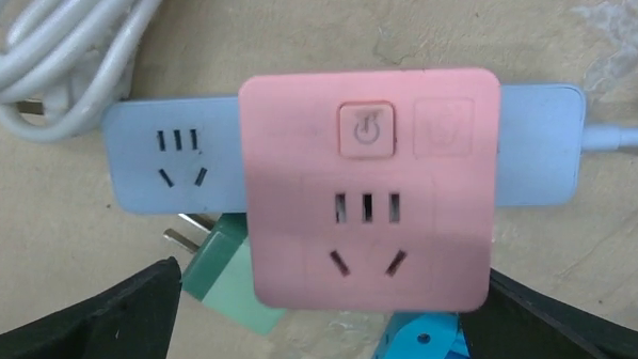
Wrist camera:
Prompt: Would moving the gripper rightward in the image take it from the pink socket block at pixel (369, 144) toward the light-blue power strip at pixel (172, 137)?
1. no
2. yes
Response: 1

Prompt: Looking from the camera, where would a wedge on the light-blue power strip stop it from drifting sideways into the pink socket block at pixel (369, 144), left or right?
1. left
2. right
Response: 2

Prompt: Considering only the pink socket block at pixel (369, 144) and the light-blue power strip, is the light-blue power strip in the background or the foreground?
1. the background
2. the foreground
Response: 1

